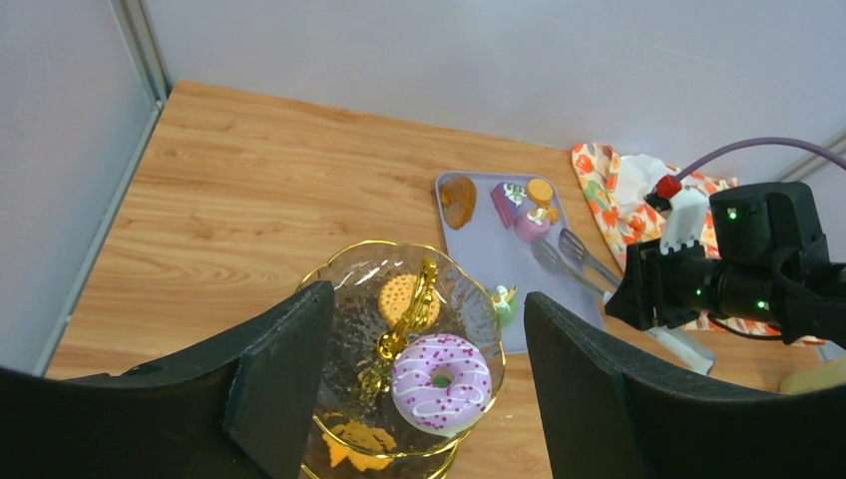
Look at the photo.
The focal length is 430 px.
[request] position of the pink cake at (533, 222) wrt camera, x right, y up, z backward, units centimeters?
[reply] (16.0, 3.5, -67.3)
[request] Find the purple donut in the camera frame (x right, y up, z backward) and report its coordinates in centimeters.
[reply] (0.8, -9.0, -28.1)
